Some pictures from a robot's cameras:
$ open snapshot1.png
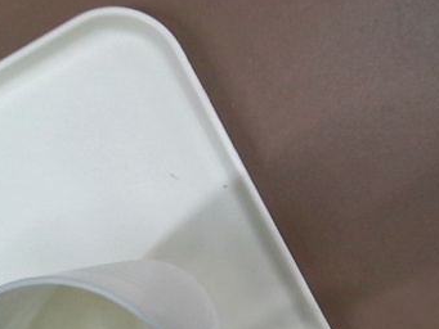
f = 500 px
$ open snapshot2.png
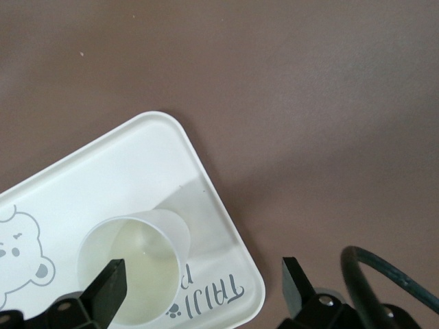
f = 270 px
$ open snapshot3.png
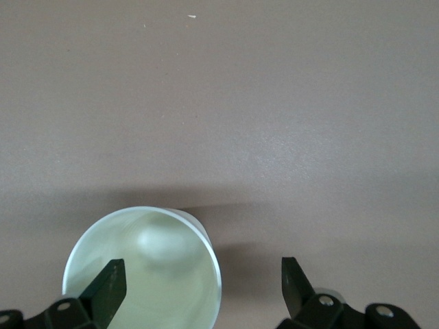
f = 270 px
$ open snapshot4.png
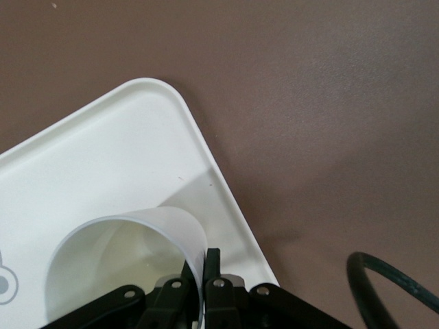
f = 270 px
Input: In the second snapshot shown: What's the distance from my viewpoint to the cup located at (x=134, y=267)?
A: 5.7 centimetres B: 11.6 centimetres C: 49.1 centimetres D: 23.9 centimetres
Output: D
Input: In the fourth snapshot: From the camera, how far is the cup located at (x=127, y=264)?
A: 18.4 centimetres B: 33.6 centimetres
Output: A
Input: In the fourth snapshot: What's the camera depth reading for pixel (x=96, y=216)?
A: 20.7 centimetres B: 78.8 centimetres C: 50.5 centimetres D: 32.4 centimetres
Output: A
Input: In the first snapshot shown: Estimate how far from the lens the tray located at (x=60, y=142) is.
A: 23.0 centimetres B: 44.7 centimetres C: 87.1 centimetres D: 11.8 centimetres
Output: A
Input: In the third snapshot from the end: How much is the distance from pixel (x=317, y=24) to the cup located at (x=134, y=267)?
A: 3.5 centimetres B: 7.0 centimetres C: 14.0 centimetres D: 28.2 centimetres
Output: D
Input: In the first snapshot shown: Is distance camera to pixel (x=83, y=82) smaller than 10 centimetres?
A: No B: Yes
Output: A
